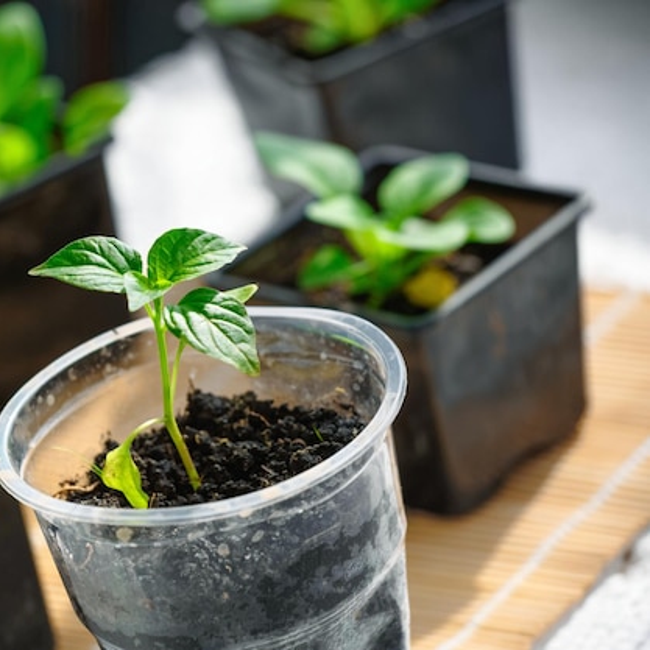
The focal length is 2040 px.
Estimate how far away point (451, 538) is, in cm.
50.1
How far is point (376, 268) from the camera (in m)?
0.53
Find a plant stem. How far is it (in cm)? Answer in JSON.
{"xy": [170, 395], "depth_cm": 39.5}
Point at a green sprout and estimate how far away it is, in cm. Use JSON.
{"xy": [180, 318], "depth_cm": 37.9}
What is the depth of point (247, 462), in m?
0.40
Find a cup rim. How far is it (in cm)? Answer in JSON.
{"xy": [217, 507], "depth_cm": 36.8}
